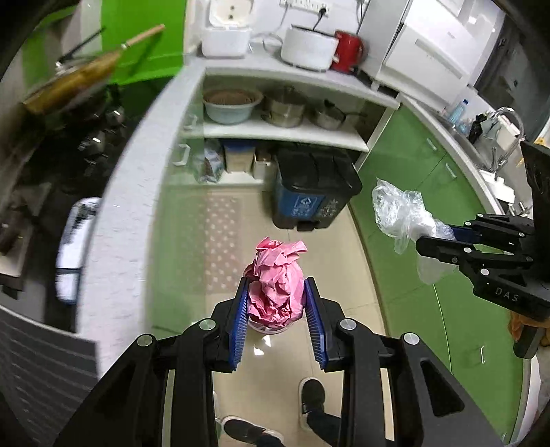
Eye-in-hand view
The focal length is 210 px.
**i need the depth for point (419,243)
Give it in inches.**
5.9 in, roughly.

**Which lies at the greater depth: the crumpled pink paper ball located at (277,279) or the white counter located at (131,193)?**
The white counter, it's more distant.

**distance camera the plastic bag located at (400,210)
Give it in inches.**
It's 6.2 in away.

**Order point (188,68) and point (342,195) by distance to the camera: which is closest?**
Point (188,68), by the look of it.

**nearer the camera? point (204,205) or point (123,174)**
It's point (123,174).

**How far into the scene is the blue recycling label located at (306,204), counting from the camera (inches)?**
Around 39.7 in.

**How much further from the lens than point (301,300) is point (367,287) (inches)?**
Around 39.5 in deeper.

